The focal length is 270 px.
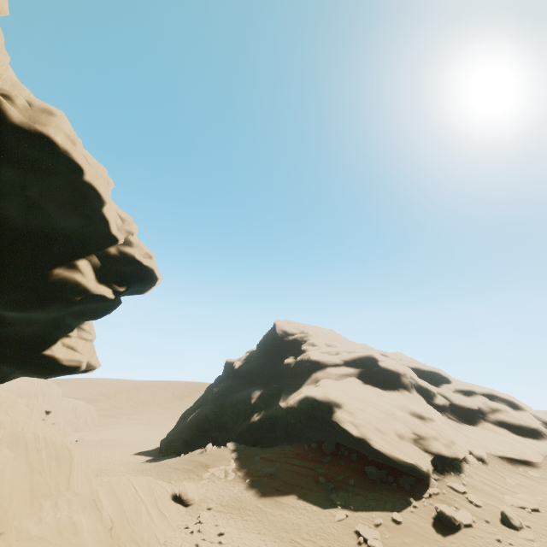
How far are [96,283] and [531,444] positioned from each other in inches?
1644

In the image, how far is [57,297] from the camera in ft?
28.9

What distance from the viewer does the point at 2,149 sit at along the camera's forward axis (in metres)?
5.85

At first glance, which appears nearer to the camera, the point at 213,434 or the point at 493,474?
the point at 493,474

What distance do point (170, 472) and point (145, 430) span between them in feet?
190

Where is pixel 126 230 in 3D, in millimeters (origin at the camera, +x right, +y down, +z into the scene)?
(-5355, -1577, 9992)

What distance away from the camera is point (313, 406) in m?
28.5

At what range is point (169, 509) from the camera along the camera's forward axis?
19.6m

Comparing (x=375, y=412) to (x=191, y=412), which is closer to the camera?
(x=375, y=412)

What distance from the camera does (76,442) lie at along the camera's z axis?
170 ft

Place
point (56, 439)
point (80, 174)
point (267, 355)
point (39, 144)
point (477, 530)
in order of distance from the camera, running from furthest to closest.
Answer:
1. point (267, 355)
2. point (56, 439)
3. point (477, 530)
4. point (80, 174)
5. point (39, 144)

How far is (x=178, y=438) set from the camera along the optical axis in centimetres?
4028

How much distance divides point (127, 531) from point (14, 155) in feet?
65.8

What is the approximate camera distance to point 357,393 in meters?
29.1

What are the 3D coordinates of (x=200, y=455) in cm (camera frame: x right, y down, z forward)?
(-816, 2029, 3055)

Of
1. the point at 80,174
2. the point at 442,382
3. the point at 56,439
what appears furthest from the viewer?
the point at 442,382

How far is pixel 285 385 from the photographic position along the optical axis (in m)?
36.9

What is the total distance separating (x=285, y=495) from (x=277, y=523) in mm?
3137

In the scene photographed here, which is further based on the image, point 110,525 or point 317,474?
point 317,474

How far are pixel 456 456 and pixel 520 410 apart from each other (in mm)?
17540

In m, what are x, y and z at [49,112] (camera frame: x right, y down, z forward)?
(-5.01, -3.61, 6.13)

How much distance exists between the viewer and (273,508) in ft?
65.0

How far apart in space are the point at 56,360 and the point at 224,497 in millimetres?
18982
